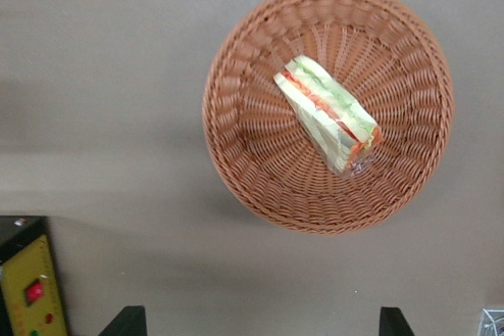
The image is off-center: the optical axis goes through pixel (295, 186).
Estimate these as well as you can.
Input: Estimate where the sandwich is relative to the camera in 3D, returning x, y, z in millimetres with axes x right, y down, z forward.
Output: (32, -60, 410)
